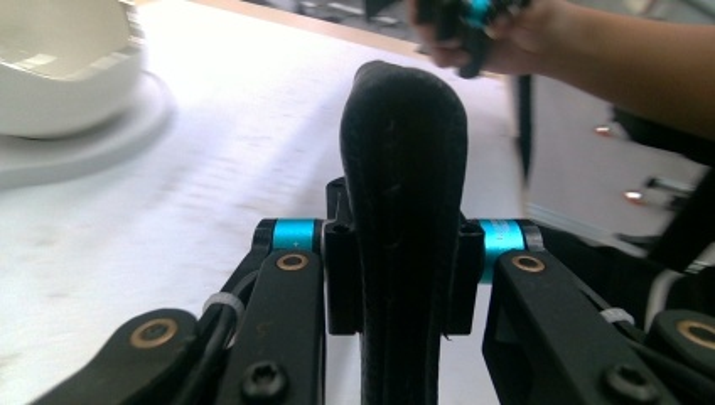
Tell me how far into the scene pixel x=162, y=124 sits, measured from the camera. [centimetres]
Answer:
30cm
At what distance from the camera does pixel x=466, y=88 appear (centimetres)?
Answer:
47cm
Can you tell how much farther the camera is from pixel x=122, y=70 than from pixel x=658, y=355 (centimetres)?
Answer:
19cm
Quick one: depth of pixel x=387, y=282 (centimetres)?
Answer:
8cm
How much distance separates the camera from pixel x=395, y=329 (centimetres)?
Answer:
8cm
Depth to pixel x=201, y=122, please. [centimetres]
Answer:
32cm
